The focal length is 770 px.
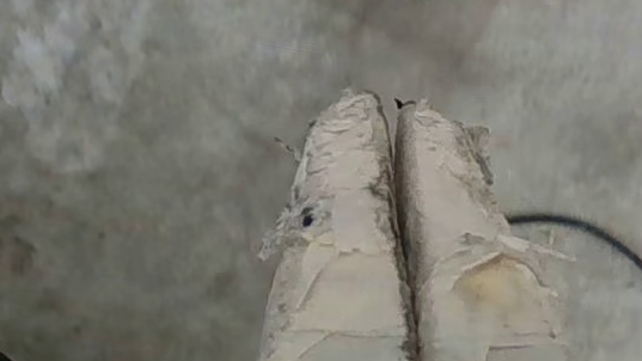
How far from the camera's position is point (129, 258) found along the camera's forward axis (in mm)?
576

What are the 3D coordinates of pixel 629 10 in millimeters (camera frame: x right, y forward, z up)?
(218, 540, 120)

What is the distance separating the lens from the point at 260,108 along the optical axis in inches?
22.15

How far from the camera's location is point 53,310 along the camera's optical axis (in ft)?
1.911

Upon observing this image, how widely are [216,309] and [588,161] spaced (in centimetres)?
29.1

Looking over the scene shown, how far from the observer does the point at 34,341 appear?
585mm

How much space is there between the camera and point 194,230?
0.571 m

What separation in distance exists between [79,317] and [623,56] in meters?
0.442

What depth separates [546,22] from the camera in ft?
1.786

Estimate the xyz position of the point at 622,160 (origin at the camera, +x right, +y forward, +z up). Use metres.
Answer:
(0.214, 0.547, 0.014)

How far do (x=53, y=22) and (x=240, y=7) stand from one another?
0.461ft

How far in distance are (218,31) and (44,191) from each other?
0.177 metres

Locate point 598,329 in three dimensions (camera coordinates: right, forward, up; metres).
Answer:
(0.200, 0.556, -0.108)

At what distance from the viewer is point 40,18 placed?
1.863 feet

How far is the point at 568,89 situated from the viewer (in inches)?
21.51

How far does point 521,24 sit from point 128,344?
373mm

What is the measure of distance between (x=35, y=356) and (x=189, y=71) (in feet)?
0.812

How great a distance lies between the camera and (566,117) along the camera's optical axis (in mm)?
548
